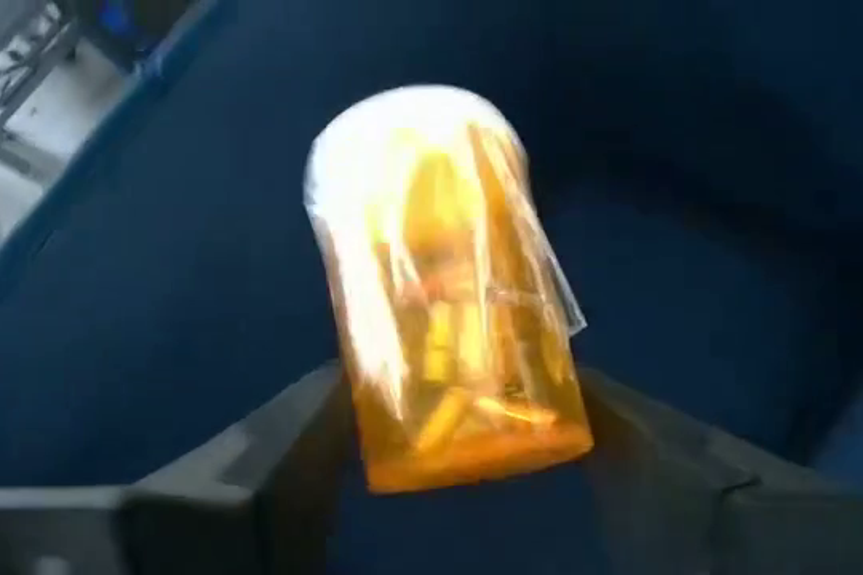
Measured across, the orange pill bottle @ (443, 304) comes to 4.3 centimetres.
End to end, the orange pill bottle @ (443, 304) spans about 7.7 centimetres.
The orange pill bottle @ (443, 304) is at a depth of 9.1 centimetres.
